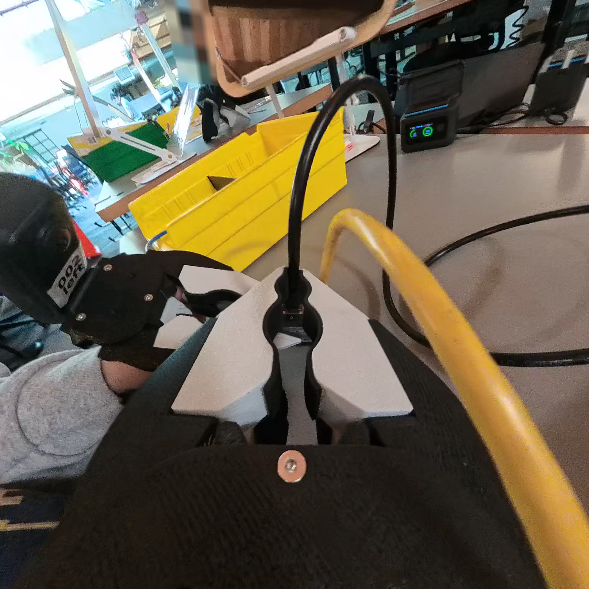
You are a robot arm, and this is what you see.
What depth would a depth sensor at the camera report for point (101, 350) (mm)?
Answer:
roughly 163 mm
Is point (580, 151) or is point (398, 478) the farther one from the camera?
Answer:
point (580, 151)
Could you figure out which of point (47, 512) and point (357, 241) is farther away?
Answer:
point (357, 241)
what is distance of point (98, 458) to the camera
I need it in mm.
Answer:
roughly 55 mm
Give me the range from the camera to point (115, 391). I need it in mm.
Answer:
roughly 214 mm
